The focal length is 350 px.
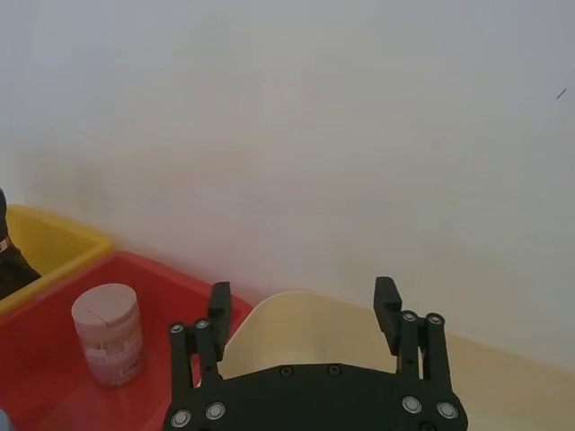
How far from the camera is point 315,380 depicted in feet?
0.354

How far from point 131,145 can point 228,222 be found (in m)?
0.124

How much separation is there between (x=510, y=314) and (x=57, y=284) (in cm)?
39.4

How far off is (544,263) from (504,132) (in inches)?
3.98

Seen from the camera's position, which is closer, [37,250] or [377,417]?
[377,417]

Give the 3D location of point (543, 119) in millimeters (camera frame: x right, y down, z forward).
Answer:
(153, -58, 211)

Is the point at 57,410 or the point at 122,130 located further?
the point at 122,130

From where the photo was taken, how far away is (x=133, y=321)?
29.5cm

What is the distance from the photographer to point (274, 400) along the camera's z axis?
10.3cm

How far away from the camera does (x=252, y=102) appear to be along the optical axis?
0.922 ft

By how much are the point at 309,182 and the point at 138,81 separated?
17.8 centimetres

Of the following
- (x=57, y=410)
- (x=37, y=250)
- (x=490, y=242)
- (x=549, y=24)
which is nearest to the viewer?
(x=549, y=24)

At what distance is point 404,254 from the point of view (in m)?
0.289

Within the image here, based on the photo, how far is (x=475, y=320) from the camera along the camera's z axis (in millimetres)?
290

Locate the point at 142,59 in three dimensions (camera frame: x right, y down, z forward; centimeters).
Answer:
(-12.6, -13.4, 30.2)

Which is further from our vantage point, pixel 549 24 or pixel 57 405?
pixel 57 405

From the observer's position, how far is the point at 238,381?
0.110 m

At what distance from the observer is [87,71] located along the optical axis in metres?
0.330

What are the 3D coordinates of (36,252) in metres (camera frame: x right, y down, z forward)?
(-0.322, 0.048, 0.445)

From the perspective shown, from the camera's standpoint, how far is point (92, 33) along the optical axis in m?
0.310

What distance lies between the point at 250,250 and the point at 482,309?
0.211 metres

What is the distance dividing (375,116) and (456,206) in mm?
89

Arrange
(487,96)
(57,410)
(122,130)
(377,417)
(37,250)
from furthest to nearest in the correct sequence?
(37,250) → (122,130) → (57,410) → (487,96) → (377,417)
